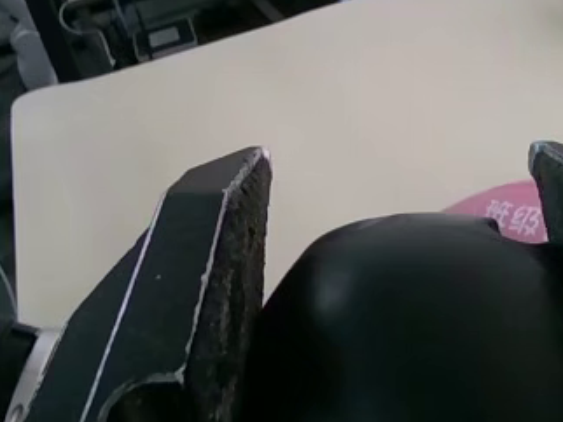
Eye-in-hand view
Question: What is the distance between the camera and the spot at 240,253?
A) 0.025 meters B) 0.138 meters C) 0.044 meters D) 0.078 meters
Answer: D) 0.078 meters

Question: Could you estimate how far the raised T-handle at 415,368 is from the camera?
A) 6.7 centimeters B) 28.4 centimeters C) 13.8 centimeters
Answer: A) 6.7 centimeters

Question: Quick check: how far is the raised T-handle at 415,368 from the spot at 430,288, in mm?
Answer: 9 millimeters.

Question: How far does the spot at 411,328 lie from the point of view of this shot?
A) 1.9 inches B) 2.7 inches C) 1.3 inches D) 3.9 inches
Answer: B) 2.7 inches

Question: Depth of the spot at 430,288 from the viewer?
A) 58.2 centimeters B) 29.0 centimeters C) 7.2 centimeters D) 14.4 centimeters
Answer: C) 7.2 centimeters

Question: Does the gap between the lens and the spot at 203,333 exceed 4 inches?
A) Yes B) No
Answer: B) No

